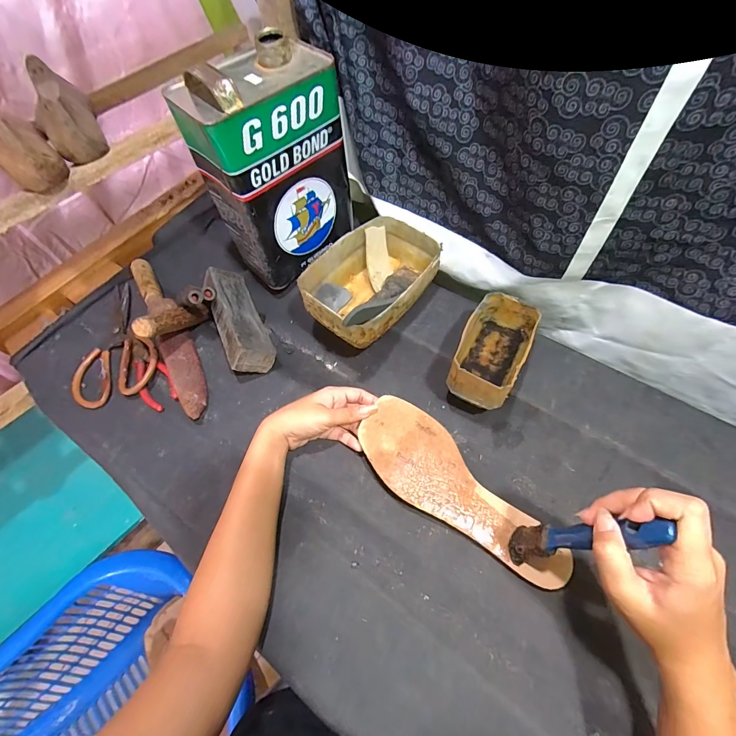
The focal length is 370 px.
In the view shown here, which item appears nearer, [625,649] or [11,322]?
[625,649]

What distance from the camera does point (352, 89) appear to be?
586mm

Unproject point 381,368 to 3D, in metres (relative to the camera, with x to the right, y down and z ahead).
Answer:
(0.019, 0.000, 0.513)

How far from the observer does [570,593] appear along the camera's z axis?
34.1 cm

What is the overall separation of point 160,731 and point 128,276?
55.7 centimetres

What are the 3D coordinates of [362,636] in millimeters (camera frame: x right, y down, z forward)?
(-5, 247, 338)

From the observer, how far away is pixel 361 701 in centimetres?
31.2

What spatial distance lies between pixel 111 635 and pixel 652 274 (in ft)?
3.631

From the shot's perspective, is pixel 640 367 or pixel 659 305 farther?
pixel 640 367

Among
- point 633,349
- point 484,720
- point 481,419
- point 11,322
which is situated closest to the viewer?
point 484,720

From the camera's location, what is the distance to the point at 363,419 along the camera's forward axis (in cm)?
41.1

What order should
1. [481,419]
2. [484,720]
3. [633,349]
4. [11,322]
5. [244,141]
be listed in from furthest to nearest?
[633,349] → [11,322] → [481,419] → [244,141] → [484,720]

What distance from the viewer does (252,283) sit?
575 mm

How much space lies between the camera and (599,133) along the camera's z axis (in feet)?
1.355

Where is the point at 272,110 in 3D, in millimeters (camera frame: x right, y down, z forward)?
(-97, -263, 375)

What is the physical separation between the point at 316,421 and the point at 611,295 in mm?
532

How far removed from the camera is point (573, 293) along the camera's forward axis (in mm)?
613

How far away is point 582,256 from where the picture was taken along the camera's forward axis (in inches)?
21.30

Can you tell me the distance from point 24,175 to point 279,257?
27.2 centimetres

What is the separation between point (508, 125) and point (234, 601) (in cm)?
61.7

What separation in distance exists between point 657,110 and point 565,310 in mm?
324

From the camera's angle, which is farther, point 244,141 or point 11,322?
point 11,322

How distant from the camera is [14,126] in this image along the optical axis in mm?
369
